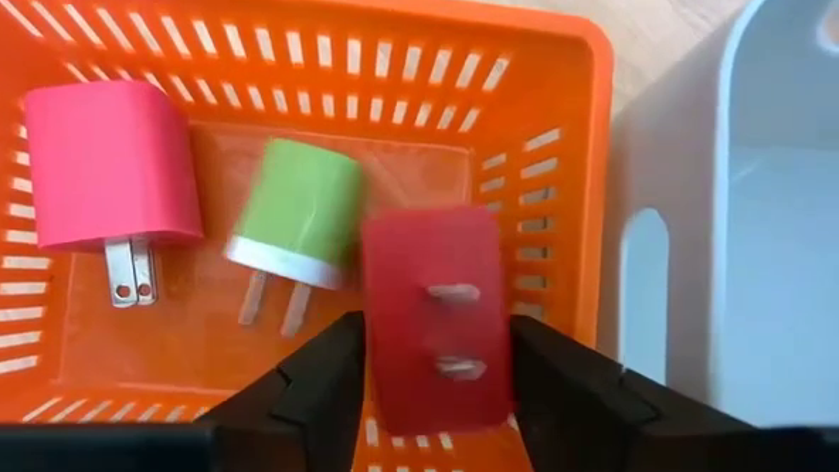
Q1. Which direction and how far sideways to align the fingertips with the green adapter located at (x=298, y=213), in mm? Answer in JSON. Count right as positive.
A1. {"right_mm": -33}

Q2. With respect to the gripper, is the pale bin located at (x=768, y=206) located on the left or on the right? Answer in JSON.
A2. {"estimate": "right"}

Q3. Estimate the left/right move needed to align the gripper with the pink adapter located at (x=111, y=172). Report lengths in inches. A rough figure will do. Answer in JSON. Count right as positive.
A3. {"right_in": -3}

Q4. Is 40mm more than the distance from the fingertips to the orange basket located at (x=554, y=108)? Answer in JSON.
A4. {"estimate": false}

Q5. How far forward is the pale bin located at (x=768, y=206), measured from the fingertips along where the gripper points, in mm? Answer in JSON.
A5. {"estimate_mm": 61}

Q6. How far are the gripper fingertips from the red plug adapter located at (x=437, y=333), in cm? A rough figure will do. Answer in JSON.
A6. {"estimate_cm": 2}

